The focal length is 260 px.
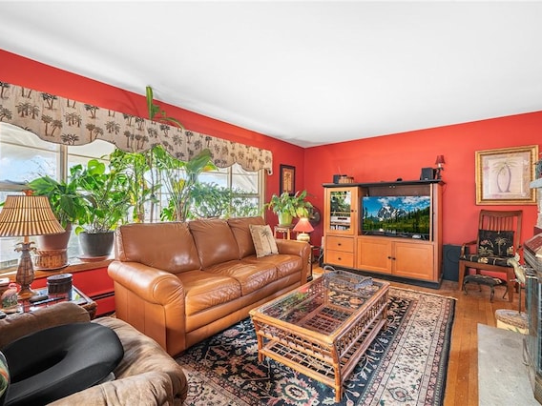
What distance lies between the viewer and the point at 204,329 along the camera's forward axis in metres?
2.03

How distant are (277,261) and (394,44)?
2239 millimetres

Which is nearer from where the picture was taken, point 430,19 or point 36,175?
point 430,19

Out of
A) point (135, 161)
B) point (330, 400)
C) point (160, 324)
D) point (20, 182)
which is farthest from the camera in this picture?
point (135, 161)

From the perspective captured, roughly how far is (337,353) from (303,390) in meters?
0.36

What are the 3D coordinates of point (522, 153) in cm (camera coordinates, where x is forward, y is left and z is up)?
(341, -329, 64)

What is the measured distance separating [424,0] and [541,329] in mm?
2028

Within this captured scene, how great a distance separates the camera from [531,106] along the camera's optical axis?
3.18 metres

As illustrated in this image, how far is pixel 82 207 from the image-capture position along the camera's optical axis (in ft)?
7.73

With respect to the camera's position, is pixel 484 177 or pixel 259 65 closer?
pixel 259 65

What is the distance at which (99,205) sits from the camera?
2.54 meters

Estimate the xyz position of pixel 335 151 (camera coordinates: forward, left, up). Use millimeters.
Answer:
(5071, -1260, 1025)

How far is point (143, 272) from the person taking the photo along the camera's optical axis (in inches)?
76.4

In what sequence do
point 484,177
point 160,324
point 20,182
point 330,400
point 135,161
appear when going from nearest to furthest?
1. point 330,400
2. point 160,324
3. point 20,182
4. point 135,161
5. point 484,177

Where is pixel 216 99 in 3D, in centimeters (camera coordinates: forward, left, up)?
(303, 65, 123)

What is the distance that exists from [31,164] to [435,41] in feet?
11.6

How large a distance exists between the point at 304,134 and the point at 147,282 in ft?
11.6

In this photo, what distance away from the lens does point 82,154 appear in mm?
2652

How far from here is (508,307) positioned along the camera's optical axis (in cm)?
283

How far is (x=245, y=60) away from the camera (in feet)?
7.24

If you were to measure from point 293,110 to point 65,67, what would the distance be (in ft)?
7.90

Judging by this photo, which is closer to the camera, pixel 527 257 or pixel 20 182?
pixel 527 257

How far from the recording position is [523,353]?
175 centimetres
